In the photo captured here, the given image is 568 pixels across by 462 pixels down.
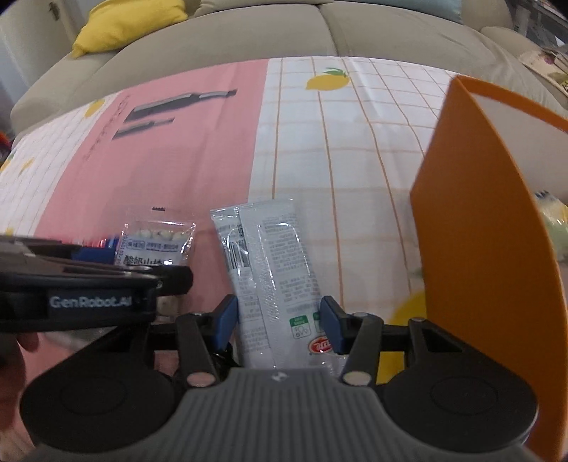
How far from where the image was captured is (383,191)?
21.0 cm

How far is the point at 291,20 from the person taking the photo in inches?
18.81

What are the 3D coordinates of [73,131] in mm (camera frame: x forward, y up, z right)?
(342, 197, -377)

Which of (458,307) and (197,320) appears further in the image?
(458,307)

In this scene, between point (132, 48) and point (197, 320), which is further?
point (132, 48)

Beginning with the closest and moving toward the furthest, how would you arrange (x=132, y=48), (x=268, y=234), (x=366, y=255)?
1. (x=268, y=234)
2. (x=366, y=255)
3. (x=132, y=48)

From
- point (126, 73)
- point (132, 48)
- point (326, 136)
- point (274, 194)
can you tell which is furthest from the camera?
point (132, 48)

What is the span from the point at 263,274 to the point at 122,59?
0.768 metres

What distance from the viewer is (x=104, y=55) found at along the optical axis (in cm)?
59.4

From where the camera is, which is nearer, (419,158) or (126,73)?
(419,158)

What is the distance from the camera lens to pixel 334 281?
0.176m

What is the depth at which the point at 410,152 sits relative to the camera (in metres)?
0.230

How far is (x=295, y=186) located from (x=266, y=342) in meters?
0.133

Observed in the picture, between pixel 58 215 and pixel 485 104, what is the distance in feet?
1.380

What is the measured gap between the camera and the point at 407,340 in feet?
0.254

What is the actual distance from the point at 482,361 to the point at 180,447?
0.077 m

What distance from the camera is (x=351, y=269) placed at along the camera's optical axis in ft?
0.587

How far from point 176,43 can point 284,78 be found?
1.270 feet

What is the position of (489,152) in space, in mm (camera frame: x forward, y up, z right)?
(88, 40, 94)

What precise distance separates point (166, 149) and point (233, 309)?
0.219 meters

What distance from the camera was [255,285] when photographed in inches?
5.63

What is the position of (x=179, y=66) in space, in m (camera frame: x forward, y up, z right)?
(0.403, 0.332, -0.195)

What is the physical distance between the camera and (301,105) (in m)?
0.280
